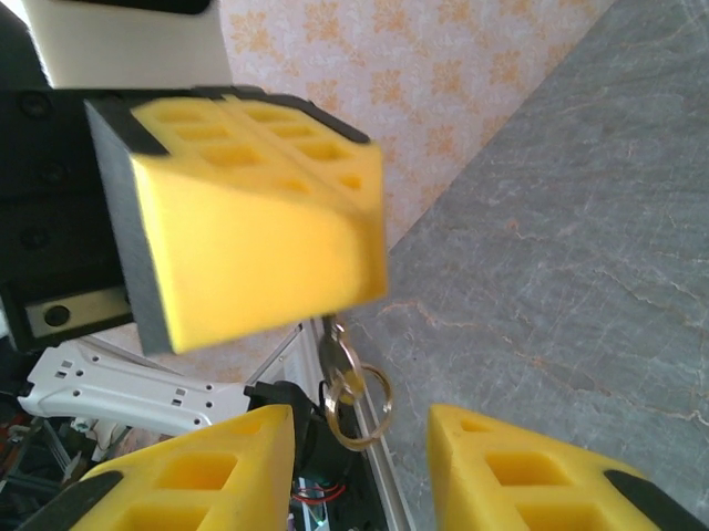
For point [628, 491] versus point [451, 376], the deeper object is point [451, 376].
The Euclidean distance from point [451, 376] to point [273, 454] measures 41.2 cm.
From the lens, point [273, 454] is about 7.5 cm away.
